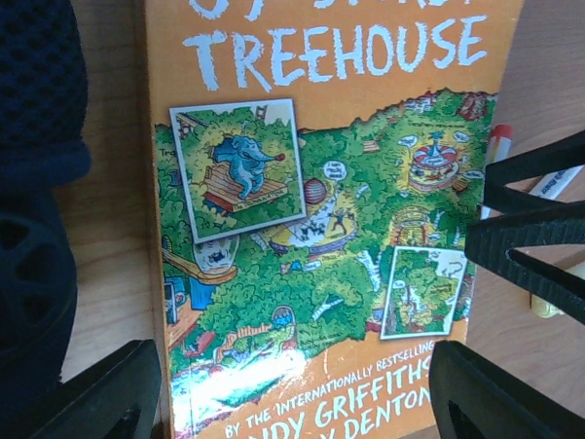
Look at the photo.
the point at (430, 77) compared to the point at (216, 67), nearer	point at (216, 67)
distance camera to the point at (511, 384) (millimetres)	69
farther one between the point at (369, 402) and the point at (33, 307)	point at (369, 402)
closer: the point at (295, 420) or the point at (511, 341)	point at (295, 420)
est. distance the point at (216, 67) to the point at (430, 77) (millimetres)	80
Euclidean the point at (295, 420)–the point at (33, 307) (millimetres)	96
